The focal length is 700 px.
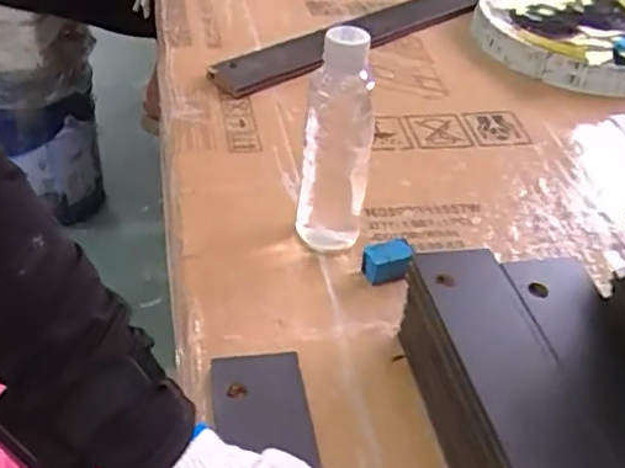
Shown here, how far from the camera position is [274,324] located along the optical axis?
0.525 m

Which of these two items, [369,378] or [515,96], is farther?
[515,96]

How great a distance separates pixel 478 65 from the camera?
80.1 cm

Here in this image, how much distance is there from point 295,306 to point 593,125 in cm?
42.3

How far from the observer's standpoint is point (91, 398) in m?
0.355

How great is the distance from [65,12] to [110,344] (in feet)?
3.309

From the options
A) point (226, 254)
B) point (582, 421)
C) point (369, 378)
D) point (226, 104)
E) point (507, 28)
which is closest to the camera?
point (582, 421)

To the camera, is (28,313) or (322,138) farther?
(322,138)

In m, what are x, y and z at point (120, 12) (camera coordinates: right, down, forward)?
(-0.329, -0.379, 1.204)

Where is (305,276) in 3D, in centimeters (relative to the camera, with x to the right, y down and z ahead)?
(-0.6, 3.5, 57.2)

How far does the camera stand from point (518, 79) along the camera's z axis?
79.0 cm

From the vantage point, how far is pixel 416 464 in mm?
451

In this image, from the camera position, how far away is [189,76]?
75.2 centimetres

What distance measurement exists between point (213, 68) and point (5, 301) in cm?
46.8

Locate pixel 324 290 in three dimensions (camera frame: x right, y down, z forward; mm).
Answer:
(10, 45, 562)

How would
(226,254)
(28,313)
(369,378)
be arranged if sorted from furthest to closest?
(226,254), (369,378), (28,313)

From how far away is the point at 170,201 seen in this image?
0.628 m

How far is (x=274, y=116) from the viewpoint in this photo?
28.60 inches

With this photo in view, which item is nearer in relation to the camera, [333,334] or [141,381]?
[141,381]

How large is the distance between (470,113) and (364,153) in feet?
0.753

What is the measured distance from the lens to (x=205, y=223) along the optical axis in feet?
2.048

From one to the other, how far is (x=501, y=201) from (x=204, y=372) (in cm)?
33.0

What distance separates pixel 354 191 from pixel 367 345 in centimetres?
13.2
